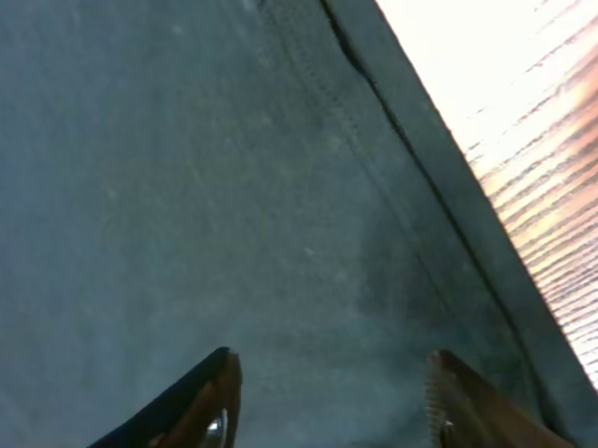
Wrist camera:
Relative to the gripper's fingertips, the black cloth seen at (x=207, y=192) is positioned 5.4 cm to the left, 1.0 cm up and 9.2 cm forward.
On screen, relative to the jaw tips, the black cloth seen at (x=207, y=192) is higher.
